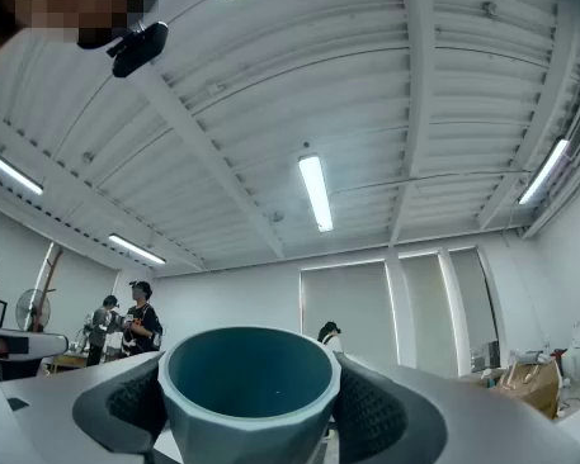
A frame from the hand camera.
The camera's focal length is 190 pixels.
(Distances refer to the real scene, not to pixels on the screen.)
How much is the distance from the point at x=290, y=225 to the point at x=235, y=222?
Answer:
0.93 m
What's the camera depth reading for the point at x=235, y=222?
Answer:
3.14 m
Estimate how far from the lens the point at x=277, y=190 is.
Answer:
2.61 m
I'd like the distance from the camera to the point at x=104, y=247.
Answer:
3.46 m
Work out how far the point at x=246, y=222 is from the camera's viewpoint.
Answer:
3.16 m
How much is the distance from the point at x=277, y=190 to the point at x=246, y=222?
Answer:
0.87 m
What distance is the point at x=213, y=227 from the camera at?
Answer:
3.22 m
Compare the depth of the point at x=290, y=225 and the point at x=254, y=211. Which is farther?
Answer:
The point at x=290, y=225
